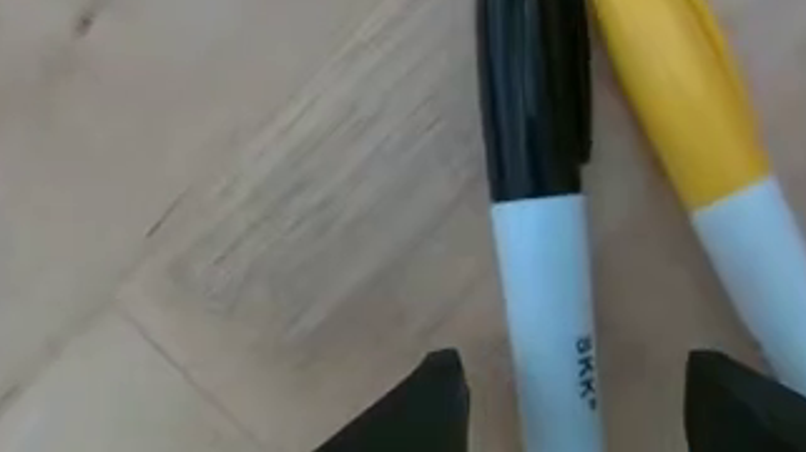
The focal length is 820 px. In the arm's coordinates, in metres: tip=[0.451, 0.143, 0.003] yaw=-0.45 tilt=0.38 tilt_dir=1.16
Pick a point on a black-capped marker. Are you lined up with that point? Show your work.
Black-capped marker: at (541, 232)
Where the gripper would land: (569, 381)
Error right in the picture ≈ -0.004 m
Error up in the picture ≈ 0.019 m
Picture right, in the arm's axes = (cos(yaw), sin(yaw)) = (cos(-0.45), sin(-0.45)) = (0.900, -0.435)
Picture up, in the arm's axes = (-sin(yaw), cos(yaw)) = (0.435, 0.900)
Move = error right × picture right + error up × picture up = -0.004 × (0.900, -0.435) + 0.019 × (0.435, 0.900) = (0.005, 0.019) m
New position = tip + move = (0.451, 0.143) + (0.005, 0.019) = (0.456, 0.162) m
Length of the move = √(0.005² + 0.019²) = 0.01965 m
Lined up (within 0.02 m)? 0.01965 < 0.02, so yes
